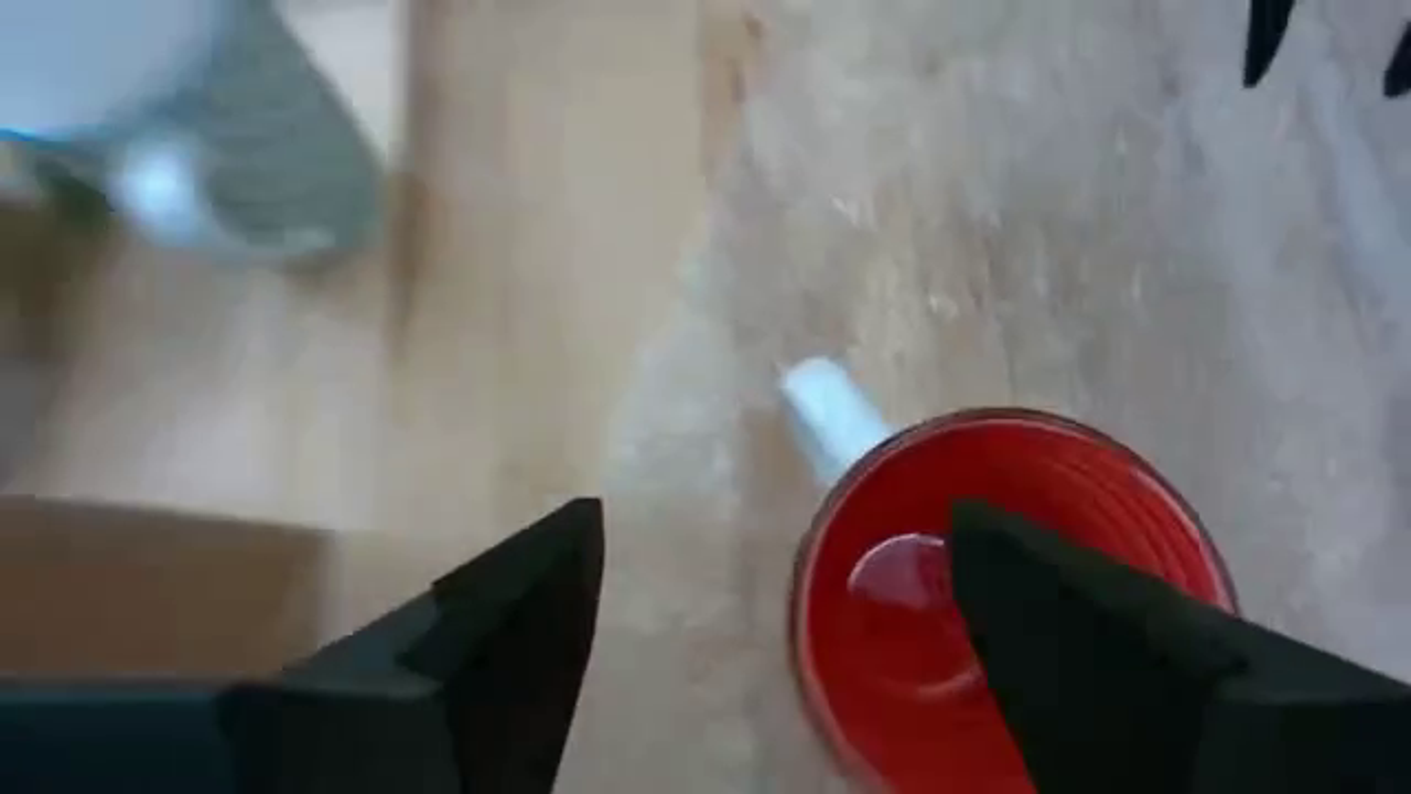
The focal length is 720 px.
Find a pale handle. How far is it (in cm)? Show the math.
Pixel: (841, 426)
Opposite edges: (796, 440), (859, 388)
Size in the image = √((859 - 796)² + (440 - 388)²) = 82 px
Real size ≈ 3.1 cm
Depth = focal length · real size / size in the image = 720 · 3.1 / 82 = 27.2 cm
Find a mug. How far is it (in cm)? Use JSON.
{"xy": [168, 98], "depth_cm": 20.3}
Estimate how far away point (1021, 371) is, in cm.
27.1
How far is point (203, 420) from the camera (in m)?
0.30
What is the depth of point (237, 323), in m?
0.31
